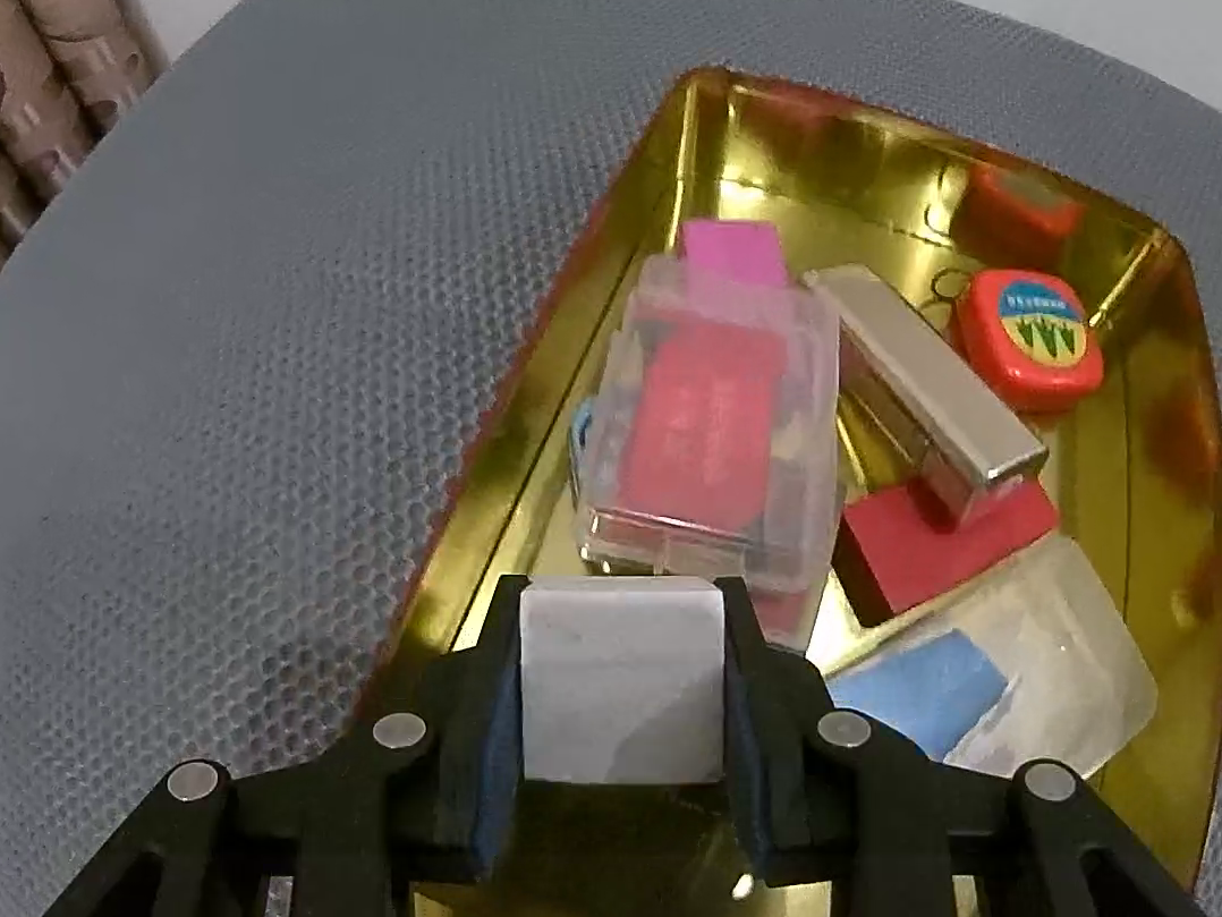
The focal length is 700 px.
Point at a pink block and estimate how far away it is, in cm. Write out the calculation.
Position in the image: (736, 248)
Opposite edges: (679, 251), (782, 254)
Apparent size = sqrt((782 - 679)**2 + (254 - 251)**2) = 103 px
Physical size ~ 3.0 cm
Depth = focal length * physical size / apparent size = 700 * 3.0 / 103 = 20.4 cm
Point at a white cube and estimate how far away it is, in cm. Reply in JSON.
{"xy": [619, 674], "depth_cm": 10.2}
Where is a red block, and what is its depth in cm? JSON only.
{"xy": [948, 543], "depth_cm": 15.1}
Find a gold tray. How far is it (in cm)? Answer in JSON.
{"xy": [1181, 374], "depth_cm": 15.3}
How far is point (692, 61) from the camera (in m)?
0.272
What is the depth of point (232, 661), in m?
0.159
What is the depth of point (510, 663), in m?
0.096
